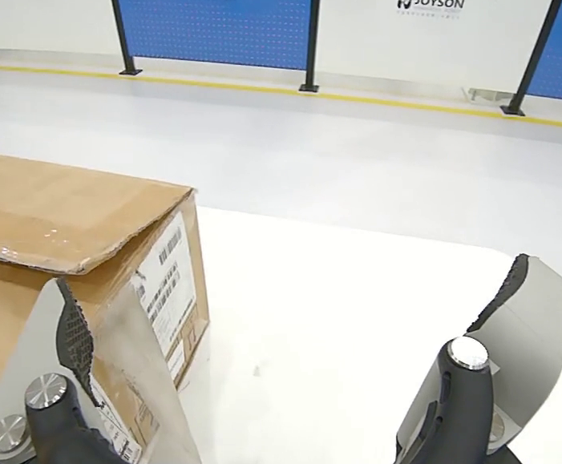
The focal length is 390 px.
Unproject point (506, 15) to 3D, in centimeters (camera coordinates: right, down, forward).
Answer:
(136.8, -133.5, 240.4)

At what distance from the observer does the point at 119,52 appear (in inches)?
121.42

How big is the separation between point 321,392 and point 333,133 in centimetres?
212.6

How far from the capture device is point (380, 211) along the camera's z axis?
68.43 inches

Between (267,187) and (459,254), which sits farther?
(267,187)

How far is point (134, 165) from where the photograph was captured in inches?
79.17

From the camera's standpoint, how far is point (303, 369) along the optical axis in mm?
358

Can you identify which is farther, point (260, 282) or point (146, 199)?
point (260, 282)

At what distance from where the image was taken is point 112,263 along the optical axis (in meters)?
0.237

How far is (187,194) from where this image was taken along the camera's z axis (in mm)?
286

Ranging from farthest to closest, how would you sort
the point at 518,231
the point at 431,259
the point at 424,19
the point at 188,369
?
the point at 424,19, the point at 518,231, the point at 431,259, the point at 188,369

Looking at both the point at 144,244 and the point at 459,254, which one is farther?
the point at 459,254

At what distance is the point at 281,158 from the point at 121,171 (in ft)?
2.625

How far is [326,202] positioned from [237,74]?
177.9 centimetres

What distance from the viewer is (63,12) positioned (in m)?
2.964

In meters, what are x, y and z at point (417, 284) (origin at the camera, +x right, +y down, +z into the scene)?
(0.148, 0.064, 0.446)

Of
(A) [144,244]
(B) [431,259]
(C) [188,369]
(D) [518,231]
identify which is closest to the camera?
(A) [144,244]

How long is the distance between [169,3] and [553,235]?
9.172 ft

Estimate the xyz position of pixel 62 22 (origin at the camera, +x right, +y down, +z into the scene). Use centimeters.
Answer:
(-170.1, -157.8, 301.9)

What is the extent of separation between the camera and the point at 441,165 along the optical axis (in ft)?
6.828

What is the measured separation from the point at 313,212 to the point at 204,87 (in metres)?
1.657

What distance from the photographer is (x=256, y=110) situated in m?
2.584

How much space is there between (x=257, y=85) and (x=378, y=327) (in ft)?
9.265
